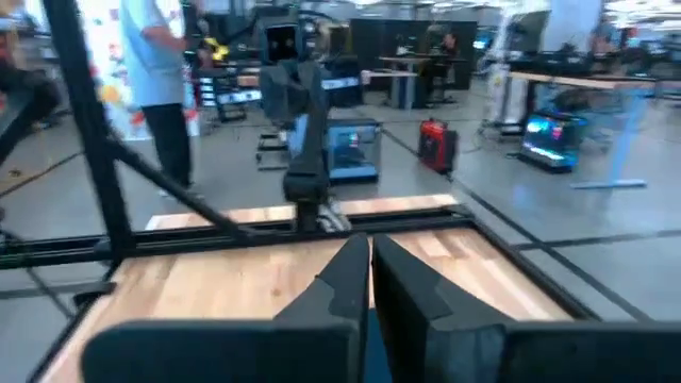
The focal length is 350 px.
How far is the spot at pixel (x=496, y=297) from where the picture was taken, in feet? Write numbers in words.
Two feet.
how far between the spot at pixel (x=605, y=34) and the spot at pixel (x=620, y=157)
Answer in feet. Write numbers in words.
Four feet.
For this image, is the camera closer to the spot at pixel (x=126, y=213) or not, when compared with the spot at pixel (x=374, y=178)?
Yes.
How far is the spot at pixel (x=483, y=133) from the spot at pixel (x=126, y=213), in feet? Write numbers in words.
Fourteen feet.
